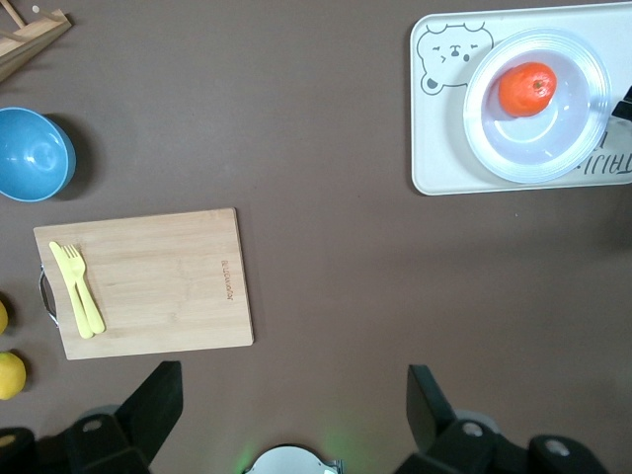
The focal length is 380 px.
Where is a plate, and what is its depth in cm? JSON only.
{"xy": [536, 148], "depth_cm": 60.5}
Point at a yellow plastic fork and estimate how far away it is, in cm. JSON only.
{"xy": [77, 266], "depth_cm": 62.2}
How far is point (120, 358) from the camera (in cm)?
67.9
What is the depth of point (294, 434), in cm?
71.3
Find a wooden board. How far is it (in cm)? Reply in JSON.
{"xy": [165, 278], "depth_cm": 63.4}
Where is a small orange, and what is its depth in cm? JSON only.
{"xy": [527, 86], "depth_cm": 53.4}
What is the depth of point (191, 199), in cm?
62.1
